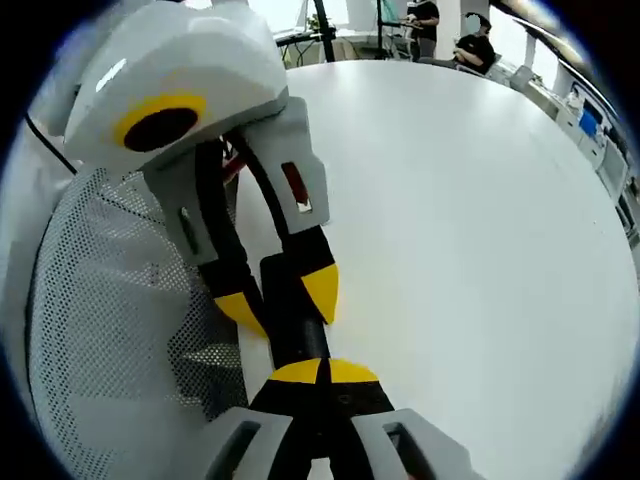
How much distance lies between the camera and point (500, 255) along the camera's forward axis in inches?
5.70

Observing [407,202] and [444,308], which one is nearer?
[444,308]

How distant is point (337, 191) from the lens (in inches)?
7.71

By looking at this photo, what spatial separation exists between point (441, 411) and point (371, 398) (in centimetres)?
9.9

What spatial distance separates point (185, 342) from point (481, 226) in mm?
292

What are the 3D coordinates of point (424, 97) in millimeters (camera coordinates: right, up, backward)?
(196, 300, -279)

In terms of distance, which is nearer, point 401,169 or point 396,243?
point 396,243

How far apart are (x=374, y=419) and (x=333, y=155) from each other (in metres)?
0.24

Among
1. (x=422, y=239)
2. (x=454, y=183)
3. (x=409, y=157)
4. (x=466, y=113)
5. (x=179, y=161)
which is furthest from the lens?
(x=466, y=113)

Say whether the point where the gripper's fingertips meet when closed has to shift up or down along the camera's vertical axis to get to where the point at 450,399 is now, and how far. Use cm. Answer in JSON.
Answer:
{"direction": "down", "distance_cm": 5.1}

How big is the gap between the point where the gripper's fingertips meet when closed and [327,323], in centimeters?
1.9

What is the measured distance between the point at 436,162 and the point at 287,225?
200mm

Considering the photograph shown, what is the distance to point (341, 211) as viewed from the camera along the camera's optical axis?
0.608 feet

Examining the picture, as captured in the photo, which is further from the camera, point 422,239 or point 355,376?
point 422,239

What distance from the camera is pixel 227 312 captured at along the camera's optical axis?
0.13m

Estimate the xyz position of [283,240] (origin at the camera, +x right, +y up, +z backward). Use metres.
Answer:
(-0.020, 0.008, -0.111)

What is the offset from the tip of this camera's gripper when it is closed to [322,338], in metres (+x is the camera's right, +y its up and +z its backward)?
(-0.010, -0.002, -0.010)

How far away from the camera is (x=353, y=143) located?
0.23 meters

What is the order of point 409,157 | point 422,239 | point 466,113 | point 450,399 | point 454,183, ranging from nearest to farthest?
point 450,399
point 422,239
point 454,183
point 409,157
point 466,113

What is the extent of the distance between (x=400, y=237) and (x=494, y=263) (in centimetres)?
9.6

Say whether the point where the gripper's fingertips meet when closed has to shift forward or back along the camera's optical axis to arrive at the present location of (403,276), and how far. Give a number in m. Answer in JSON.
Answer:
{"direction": "forward", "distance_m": 0.025}

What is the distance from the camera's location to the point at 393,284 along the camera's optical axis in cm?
15.2

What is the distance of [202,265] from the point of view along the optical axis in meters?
0.11

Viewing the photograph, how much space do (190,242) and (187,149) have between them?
2.05 inches

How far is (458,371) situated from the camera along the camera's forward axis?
0.377 ft

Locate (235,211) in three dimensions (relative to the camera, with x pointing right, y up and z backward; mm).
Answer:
(-90, 47, -206)

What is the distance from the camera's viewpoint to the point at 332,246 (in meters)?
0.17
